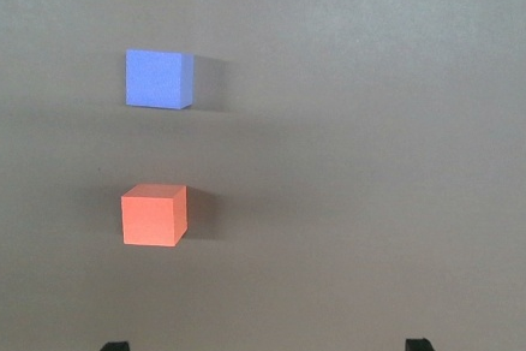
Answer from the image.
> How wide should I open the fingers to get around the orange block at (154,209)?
7.5 centimetres
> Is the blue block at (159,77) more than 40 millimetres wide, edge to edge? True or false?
true
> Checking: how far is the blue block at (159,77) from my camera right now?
50.1 centimetres
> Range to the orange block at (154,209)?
54.0 centimetres
